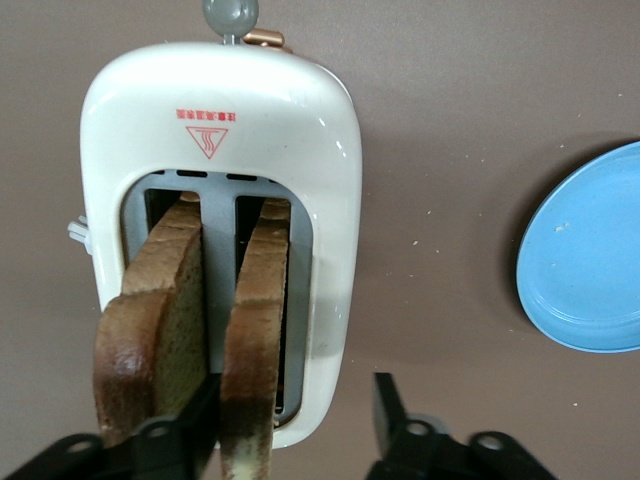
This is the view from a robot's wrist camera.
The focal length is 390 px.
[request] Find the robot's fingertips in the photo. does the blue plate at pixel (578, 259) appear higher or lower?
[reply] Higher
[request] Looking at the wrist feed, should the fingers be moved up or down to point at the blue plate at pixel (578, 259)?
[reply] up
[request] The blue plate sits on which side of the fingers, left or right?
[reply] right
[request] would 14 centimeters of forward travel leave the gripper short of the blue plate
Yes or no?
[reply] Yes
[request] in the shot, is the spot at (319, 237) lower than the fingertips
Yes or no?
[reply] No
